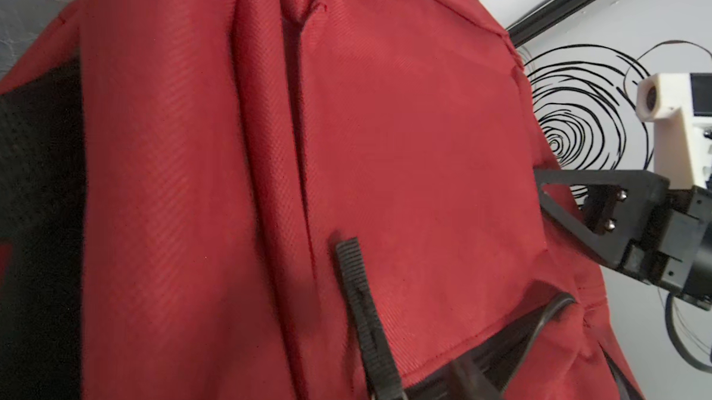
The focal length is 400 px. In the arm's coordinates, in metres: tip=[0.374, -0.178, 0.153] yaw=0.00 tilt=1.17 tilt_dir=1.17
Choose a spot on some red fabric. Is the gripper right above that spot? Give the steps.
Red fabric: pixel (307, 93)
Where the gripper would land: (322, 376)
Offset right in the image ≈ -0.010 m
Offset up in the image ≈ 0.075 m
Image right, in the arm's axes = (cos(yaw), sin(yaw)) = (cos(0.00), sin(0.00)) = (1.000, 0.000)
Image up, in the arm's axes = (-sin(yaw), cos(yaw)) = (0.000, 1.000)
Move = offset right · image right + offset up · image up = -0.010 · (1.000, 0.000) + 0.075 · (0.000, 1.000) = (-0.010, 0.075) m
Target = tip + move = (0.374, -0.178) + (-0.010, 0.075) = (0.364, -0.103) m
Distance to move = √((-0.010)² + 0.075²) = 0.076 m
Lined up (within 0.02 m)? 0.076 ≥ 0.02, so no
